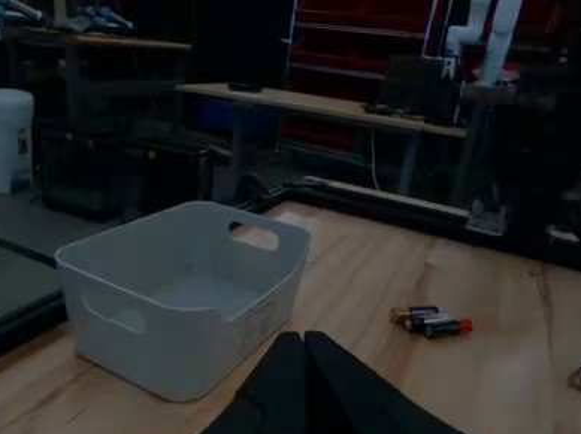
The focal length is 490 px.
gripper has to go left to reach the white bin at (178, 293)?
Yes
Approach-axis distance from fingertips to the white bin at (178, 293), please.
13.4 in
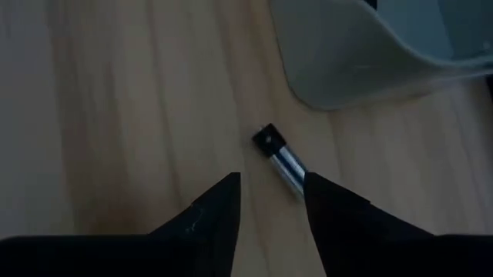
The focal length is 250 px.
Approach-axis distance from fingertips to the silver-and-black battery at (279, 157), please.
1.2 in
